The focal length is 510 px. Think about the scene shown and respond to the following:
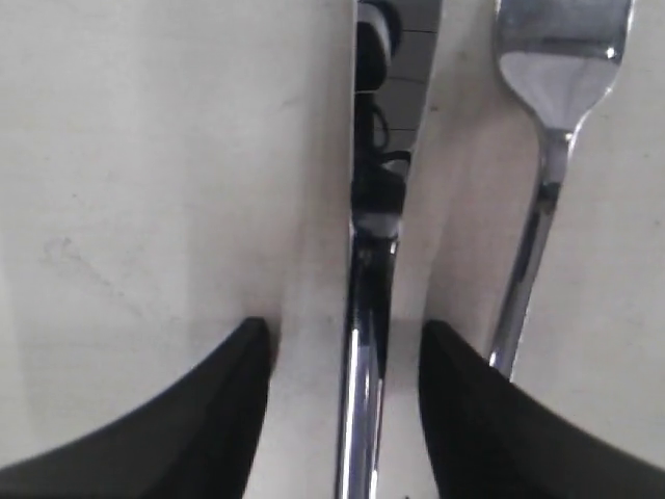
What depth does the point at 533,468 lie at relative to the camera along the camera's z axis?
0.062m

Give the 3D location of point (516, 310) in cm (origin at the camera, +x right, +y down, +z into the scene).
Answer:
(4.3, 1.9, 11.8)

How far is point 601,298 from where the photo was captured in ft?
0.385

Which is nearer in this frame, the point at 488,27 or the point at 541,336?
the point at 488,27

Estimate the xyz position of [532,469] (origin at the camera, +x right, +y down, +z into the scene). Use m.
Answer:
(0.024, 0.029, 0.062)

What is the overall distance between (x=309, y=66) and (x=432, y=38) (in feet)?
0.079

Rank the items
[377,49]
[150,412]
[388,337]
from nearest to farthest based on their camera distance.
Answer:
[150,412] → [377,49] → [388,337]

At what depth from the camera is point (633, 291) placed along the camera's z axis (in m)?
0.116

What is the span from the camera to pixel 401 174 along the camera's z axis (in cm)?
10.6

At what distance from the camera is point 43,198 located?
11.1 cm

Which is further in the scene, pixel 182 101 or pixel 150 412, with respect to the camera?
pixel 182 101

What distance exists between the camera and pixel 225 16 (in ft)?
0.321

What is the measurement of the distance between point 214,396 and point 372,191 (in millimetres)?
50

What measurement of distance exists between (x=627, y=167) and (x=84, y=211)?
0.377 feet

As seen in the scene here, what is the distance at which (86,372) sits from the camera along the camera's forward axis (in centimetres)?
12.6

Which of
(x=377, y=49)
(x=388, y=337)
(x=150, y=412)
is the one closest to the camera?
(x=150, y=412)

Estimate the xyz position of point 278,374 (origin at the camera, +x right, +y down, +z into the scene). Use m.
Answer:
(-0.013, 0.036, 0.125)

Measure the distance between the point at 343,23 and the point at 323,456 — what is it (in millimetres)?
105

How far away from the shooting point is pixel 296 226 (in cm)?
11.2

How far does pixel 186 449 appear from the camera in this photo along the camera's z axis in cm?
6.4
